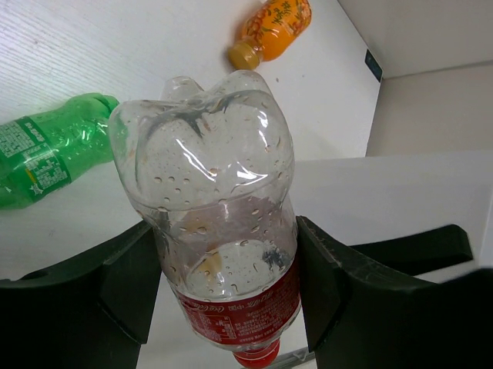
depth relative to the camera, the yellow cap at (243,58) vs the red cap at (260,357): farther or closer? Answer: farther
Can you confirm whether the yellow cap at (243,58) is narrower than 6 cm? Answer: yes
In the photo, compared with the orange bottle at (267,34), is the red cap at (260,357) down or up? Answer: down
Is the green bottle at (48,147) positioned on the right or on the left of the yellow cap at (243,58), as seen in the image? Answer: left
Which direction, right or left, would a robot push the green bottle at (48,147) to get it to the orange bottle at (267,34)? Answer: right
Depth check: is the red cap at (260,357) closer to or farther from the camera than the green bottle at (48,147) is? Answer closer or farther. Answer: closer
